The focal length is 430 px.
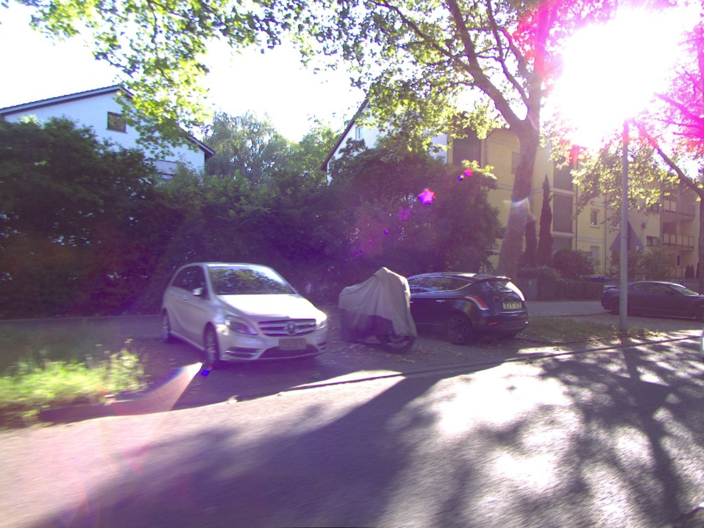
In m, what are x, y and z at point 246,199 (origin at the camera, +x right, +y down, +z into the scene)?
(-3.72, -2.18, 15.04)

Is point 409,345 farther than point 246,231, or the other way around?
point 246,231

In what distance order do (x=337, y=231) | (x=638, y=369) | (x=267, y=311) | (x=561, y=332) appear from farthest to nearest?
(x=337, y=231) → (x=561, y=332) → (x=638, y=369) → (x=267, y=311)

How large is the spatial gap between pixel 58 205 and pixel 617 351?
45.6 ft

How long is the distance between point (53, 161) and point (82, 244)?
2.60m

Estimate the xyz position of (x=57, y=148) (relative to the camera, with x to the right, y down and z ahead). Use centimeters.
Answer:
(-816, -306, 1167)

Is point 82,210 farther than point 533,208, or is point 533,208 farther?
point 533,208

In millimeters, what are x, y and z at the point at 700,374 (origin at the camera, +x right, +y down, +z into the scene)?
(5327, 1627, 6873)

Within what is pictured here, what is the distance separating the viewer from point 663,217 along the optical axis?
41012 mm

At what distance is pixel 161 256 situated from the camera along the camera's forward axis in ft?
41.8

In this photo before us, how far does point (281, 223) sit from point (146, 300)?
495cm

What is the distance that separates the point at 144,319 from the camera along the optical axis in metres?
11.4

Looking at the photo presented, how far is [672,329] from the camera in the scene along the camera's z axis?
476 inches

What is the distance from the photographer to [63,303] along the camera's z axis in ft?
37.8

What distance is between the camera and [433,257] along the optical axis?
20952 mm

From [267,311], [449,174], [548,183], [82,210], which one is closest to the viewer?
[267,311]

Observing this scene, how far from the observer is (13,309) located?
1123 cm

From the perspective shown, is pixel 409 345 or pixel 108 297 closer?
pixel 409 345

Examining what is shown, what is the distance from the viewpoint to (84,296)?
11459mm

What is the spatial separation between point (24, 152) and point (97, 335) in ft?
16.6

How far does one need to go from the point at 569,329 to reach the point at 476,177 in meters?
8.14

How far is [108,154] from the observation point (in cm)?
1205

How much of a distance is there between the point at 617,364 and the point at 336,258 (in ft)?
33.9
